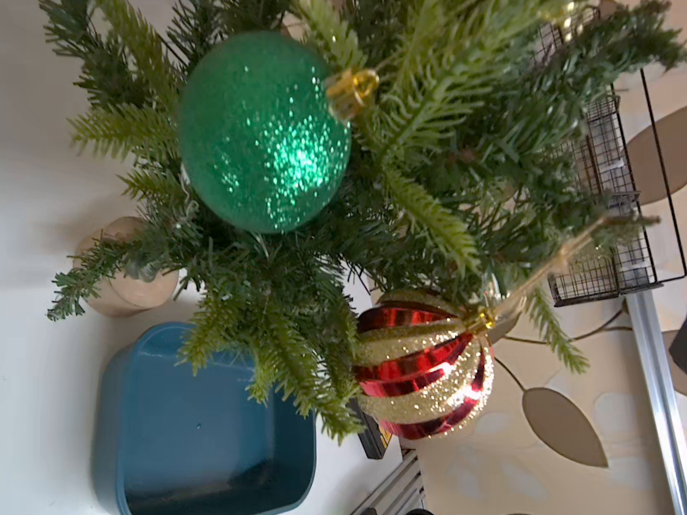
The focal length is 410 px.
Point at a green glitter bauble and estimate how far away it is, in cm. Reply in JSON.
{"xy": [265, 143], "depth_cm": 11.1}
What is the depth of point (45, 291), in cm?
33.7
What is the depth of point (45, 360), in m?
0.328
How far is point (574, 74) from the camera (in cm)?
16.3
